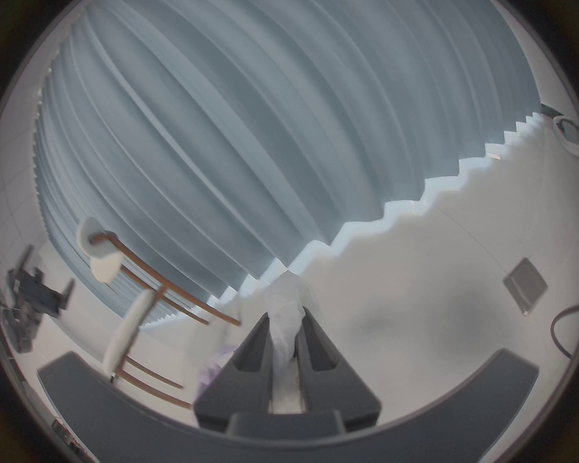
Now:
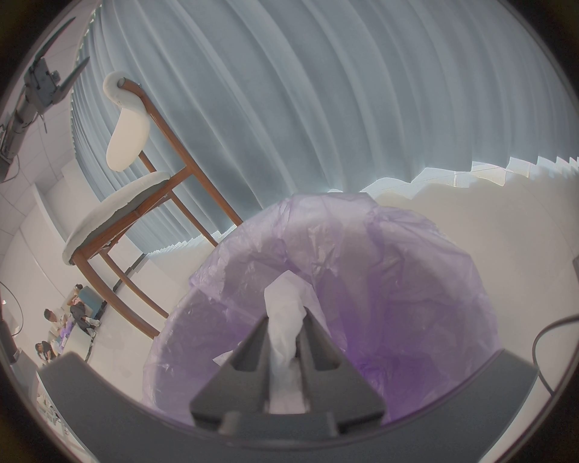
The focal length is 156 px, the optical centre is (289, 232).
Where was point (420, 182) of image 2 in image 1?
[343, 237]
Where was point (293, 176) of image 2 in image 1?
[242, 261]
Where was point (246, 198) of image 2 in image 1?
[214, 277]
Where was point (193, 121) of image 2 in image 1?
[153, 227]
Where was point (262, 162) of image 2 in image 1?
[217, 252]
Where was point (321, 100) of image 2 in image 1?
[242, 211]
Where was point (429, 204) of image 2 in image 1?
[347, 263]
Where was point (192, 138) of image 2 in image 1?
[157, 241]
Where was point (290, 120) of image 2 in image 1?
[227, 221]
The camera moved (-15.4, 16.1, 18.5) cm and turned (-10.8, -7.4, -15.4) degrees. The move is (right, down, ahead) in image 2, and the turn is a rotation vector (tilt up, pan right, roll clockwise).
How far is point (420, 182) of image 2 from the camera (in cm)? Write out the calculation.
Same point in image 1: (343, 237)
Lens distortion: too large to triangulate
Depth ≈ 45.0 cm
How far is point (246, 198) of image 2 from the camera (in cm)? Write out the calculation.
Same point in image 1: (214, 277)
Lens distortion: too large to triangulate
Depth ≈ 77.2 cm
